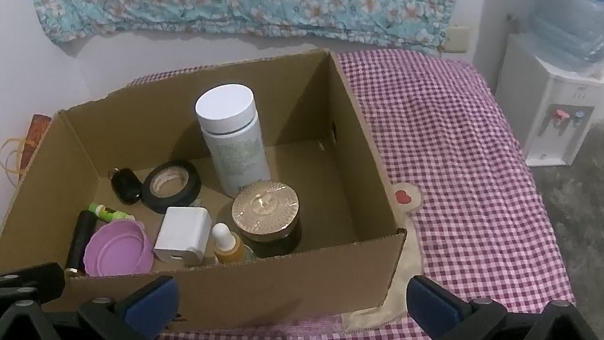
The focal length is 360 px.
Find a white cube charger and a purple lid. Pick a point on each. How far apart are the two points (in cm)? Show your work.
White cube charger: at (183, 234), depth ≈ 29.4 cm
Purple lid: at (117, 253), depth ≈ 31.1 cm
Offset in the image plane ≈ 7.8 cm
Depth offset = 31.1 − 29.4 = 1.7 cm
Total distance = √(offset in the image plane² + depth offset²) = √(7.8² + 1.7²) = 8.0 cm
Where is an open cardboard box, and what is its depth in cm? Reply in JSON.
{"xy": [373, 174], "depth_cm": 22.1}
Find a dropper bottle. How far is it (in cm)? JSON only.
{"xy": [227, 245], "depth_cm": 21.6}
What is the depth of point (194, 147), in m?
0.378
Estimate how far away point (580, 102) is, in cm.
71.0
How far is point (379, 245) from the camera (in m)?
0.186
